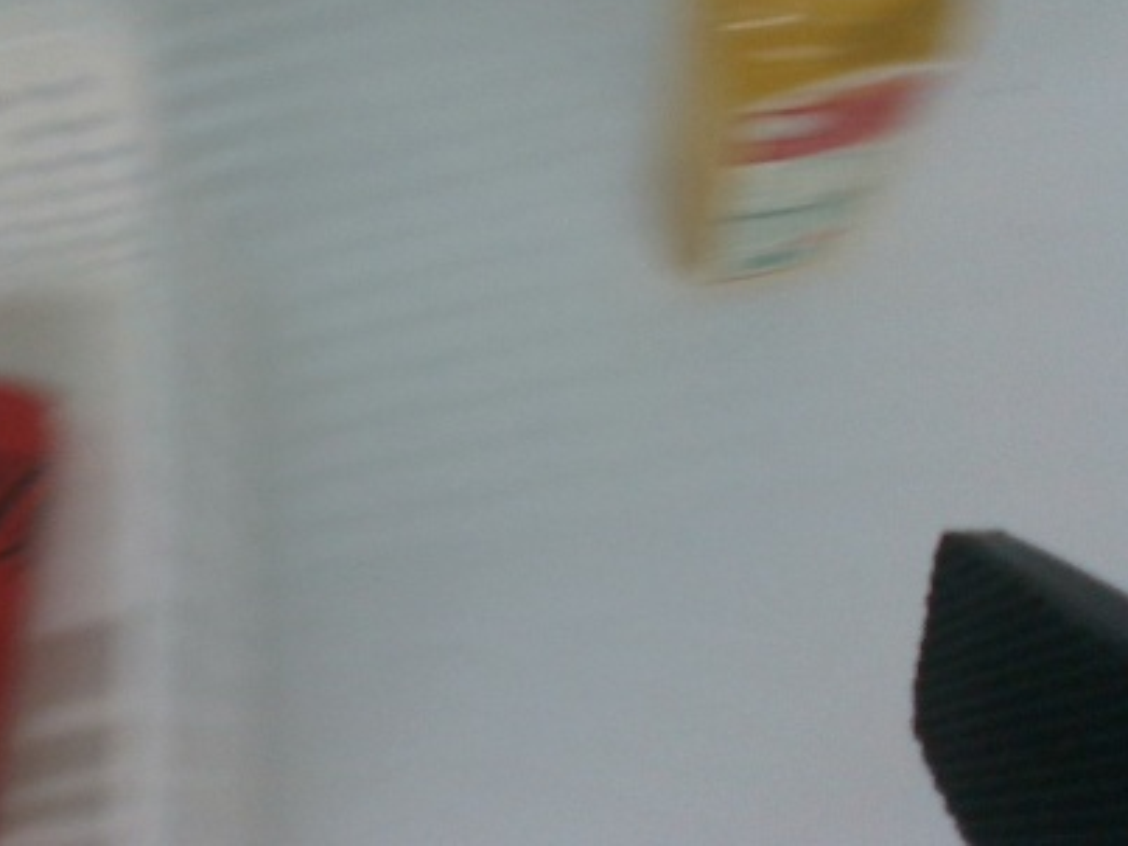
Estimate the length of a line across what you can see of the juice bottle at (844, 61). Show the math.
Physical size ~ 5.8 cm
Edges: (688, 38), (937, 76)
Size in pixels = sqrt((937 - 688)**2 + (76 - 38)**2) = 252 px
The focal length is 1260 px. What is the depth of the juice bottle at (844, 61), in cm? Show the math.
Distance = focal length * physical size / size in pixels = 1260 * 5.8 / 252 = 29.0 cm
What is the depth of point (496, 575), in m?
0.42
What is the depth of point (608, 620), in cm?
41.2
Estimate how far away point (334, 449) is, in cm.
43.3
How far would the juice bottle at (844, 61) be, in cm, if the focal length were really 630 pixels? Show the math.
Distance = focal length * physical size / size in pixels = 630 * 5.8 / 252 = 14.5 cm
